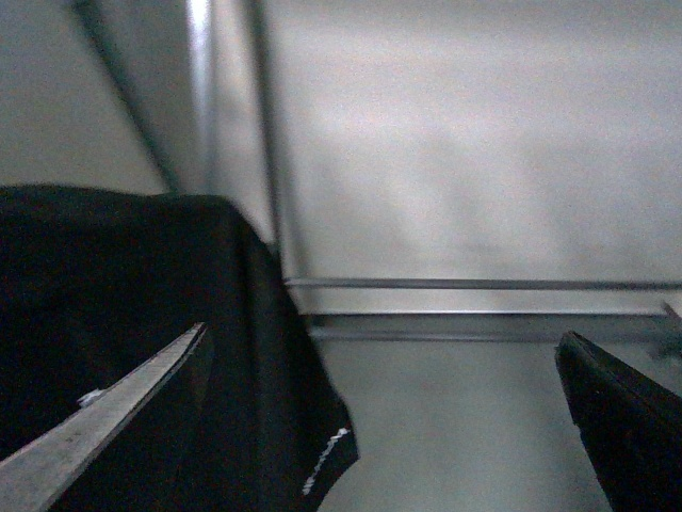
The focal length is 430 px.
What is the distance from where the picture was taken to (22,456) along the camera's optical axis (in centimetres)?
6.0

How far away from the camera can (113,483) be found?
0.06 metres

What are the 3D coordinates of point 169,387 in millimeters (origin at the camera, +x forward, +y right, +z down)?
(77, -31, 23)

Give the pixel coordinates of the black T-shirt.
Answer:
(140, 309)

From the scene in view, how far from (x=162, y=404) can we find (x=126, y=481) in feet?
0.04

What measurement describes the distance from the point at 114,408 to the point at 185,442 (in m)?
0.02

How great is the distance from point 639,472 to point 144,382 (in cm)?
8.9

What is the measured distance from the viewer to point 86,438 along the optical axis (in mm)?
63

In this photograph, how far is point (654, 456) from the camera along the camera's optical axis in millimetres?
72

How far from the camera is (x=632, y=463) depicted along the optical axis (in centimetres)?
7.6

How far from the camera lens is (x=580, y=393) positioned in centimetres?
9.0

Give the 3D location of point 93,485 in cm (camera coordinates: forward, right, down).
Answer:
(6.0, -3.5, 3.2)

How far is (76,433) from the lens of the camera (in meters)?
0.06

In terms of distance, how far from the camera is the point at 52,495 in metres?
0.05
